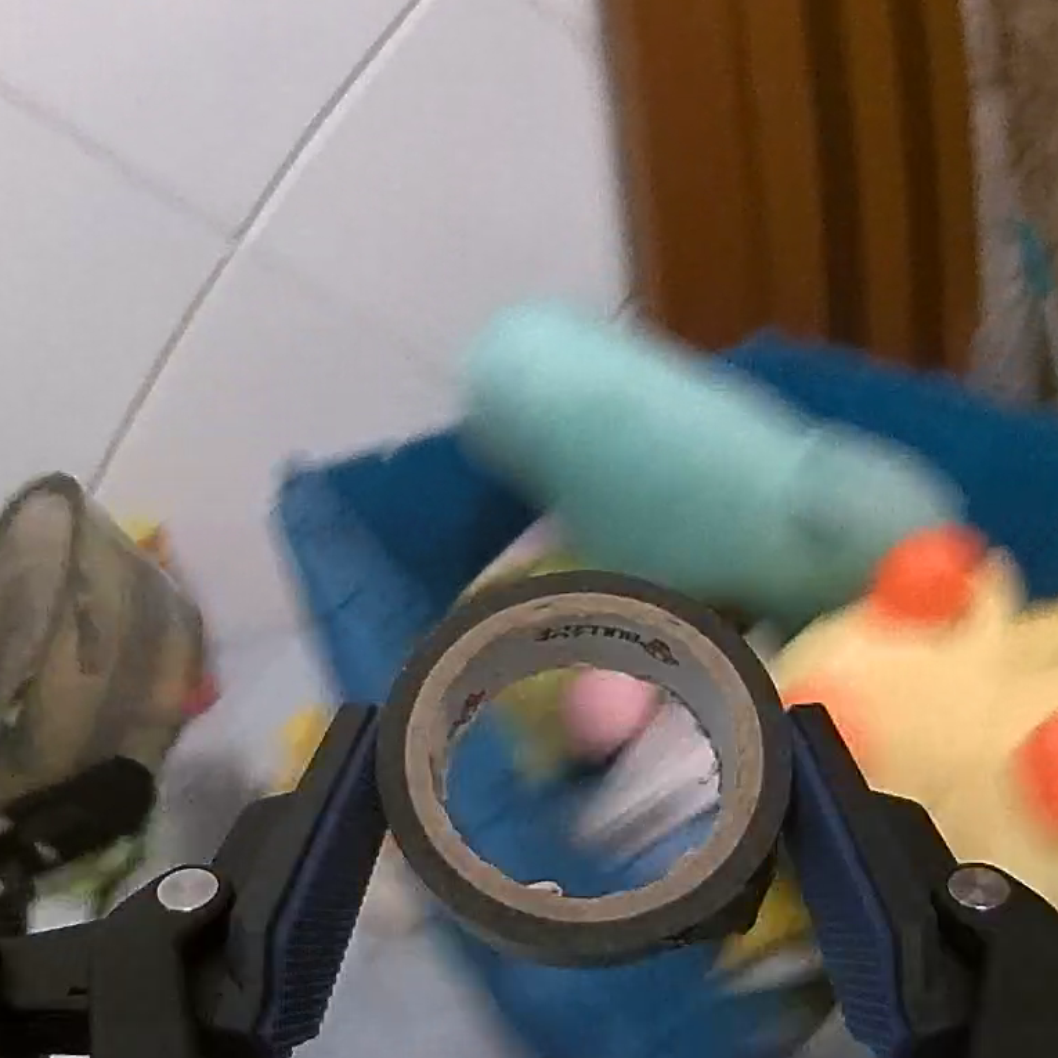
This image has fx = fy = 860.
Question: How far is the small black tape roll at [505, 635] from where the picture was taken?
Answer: Around 12.1 cm.

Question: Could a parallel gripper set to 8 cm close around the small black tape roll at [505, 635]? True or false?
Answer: True.

